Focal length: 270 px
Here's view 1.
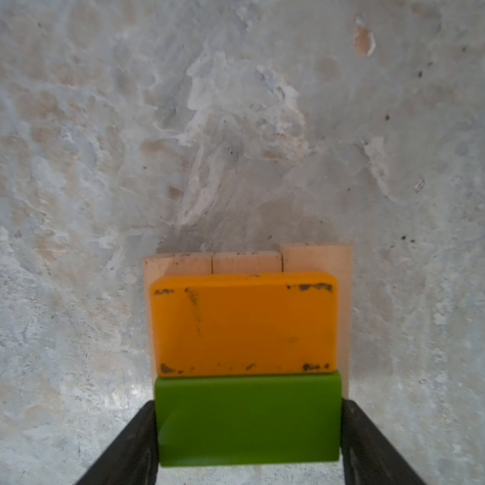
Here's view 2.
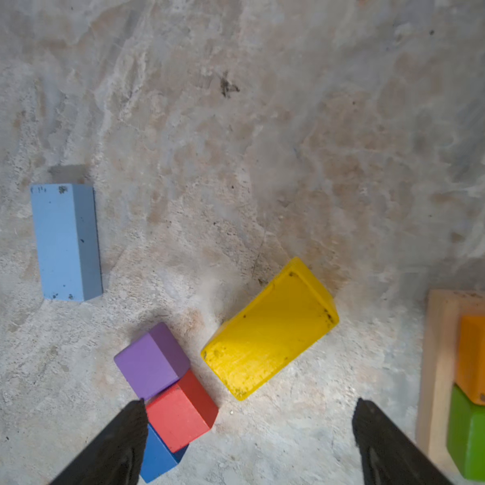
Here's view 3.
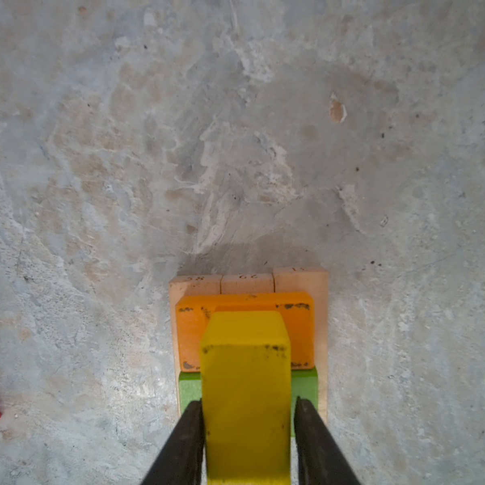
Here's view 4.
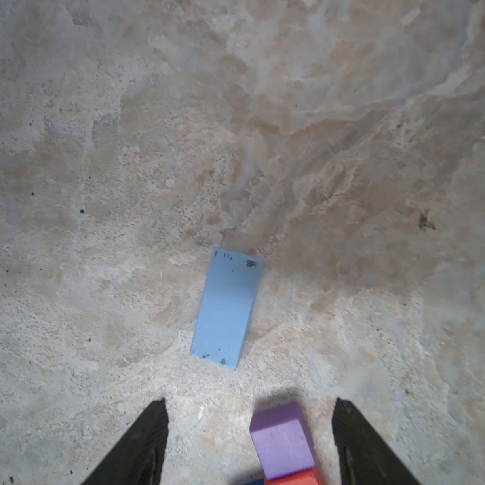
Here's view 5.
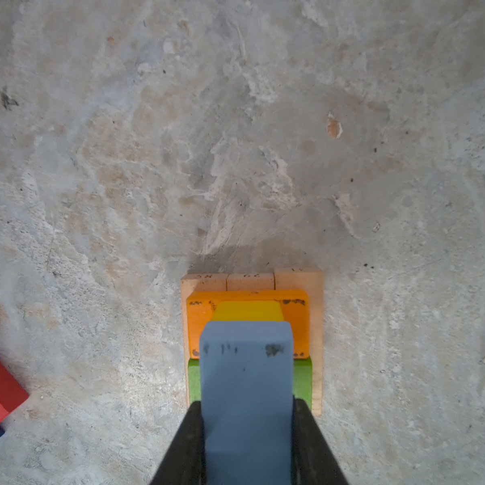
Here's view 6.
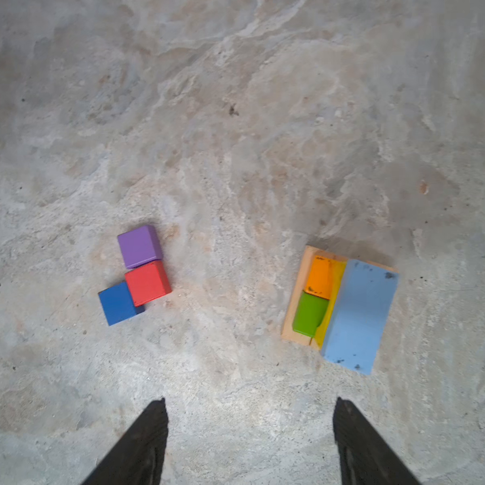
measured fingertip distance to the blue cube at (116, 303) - 189 millimetres
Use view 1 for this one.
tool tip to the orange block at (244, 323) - 34 millimetres
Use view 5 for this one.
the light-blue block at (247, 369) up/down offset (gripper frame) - up: 22 millimetres
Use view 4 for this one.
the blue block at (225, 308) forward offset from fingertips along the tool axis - 64 millimetres
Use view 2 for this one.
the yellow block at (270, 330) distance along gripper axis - 30 millimetres
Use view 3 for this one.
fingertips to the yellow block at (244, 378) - 21 millimetres
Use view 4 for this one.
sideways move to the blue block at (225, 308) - left: 12 millimetres
